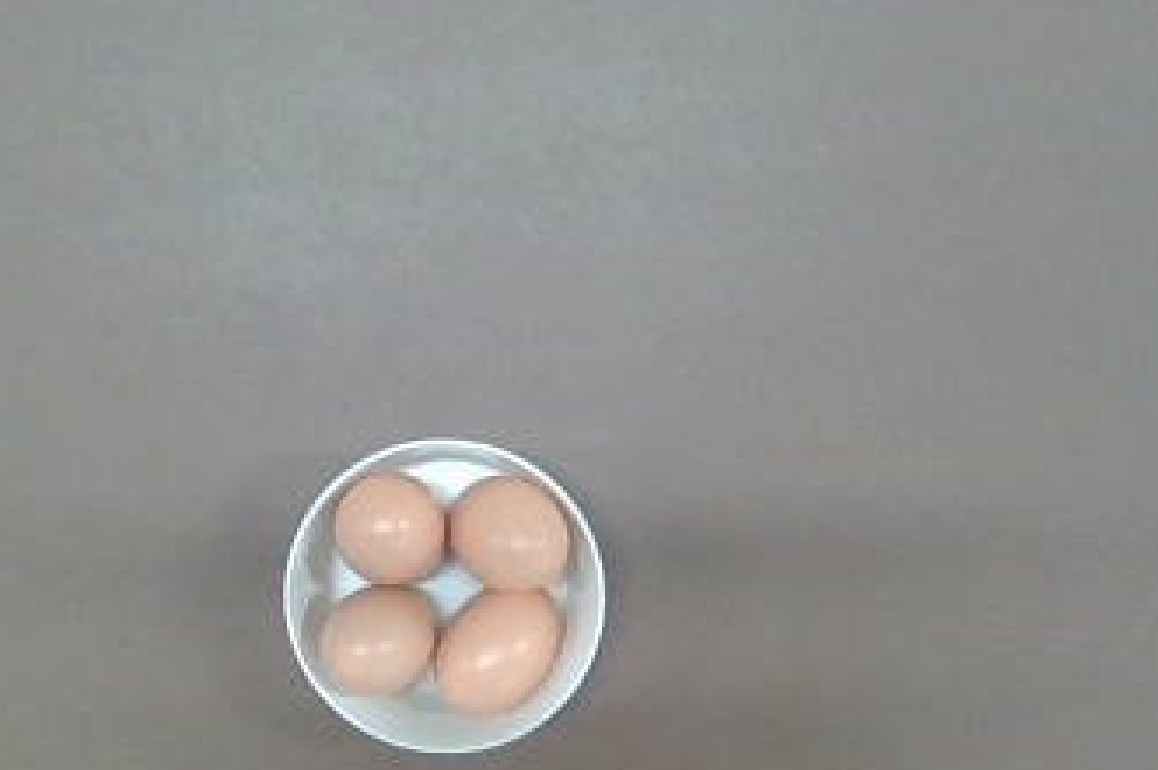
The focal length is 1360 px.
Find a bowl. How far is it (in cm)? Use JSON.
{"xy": [418, 722], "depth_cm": 51.8}
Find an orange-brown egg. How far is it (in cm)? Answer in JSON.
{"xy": [386, 516], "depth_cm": 49.3}
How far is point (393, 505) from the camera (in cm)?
49.5
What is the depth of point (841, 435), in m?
0.537
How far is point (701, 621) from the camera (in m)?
0.550
